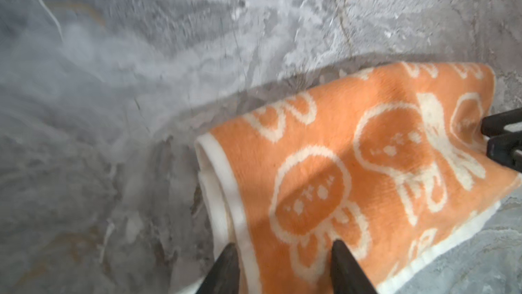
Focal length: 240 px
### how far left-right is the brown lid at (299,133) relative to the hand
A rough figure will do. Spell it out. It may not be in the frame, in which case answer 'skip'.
skip

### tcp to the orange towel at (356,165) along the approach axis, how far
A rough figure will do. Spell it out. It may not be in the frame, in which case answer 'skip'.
Four centimetres.

